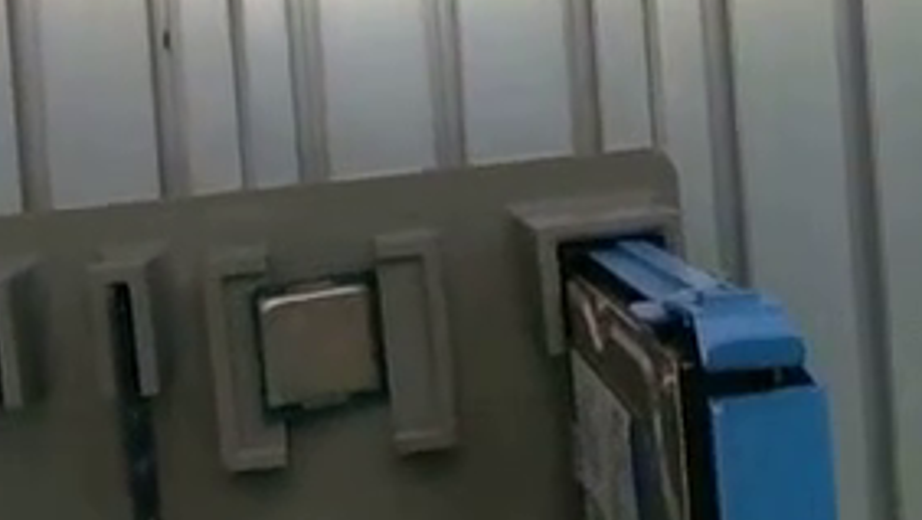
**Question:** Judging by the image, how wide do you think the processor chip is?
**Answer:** 1.2 inches

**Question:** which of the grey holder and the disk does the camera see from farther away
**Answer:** the grey holder

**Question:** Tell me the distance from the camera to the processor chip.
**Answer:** 14.0 inches

